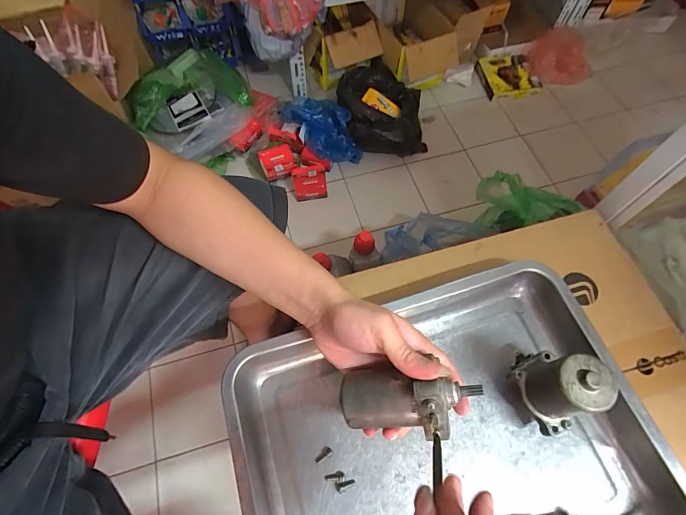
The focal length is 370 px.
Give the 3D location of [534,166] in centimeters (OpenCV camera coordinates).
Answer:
(58.5, -27.7, 112.4)

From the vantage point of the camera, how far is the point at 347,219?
1.034 metres

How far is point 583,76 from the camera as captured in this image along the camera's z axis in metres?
1.236

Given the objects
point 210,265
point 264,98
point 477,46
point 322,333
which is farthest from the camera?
point 477,46

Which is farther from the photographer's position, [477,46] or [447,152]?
[477,46]

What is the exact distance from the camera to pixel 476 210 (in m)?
1.031

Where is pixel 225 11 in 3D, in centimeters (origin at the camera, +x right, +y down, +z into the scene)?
(-37.6, -78.5, 117.4)

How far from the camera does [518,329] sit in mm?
447

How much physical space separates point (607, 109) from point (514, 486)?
1311mm

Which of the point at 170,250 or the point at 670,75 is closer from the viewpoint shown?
the point at 170,250

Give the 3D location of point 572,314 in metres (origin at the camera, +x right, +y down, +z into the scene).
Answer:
(0.259, 0.065, 0.415)

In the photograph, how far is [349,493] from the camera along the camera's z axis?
36.5 centimetres

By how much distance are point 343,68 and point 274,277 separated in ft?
3.315

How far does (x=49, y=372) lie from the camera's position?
34.9 cm

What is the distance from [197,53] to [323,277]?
1.099 m

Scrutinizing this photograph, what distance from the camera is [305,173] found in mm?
962

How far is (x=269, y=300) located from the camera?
1.189 ft

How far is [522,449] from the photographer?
0.387 meters

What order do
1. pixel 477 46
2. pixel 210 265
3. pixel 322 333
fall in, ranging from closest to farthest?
pixel 322 333 < pixel 210 265 < pixel 477 46

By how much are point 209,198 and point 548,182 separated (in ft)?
3.499

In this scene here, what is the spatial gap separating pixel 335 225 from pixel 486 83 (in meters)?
0.750

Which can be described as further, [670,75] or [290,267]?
[670,75]

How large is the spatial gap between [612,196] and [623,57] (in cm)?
125.3
